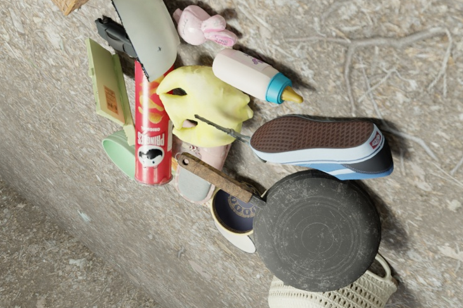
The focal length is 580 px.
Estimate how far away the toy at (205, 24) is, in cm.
85.3
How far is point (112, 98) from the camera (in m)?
1.079
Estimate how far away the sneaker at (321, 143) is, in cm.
85.6
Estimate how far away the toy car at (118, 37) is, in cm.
107.0
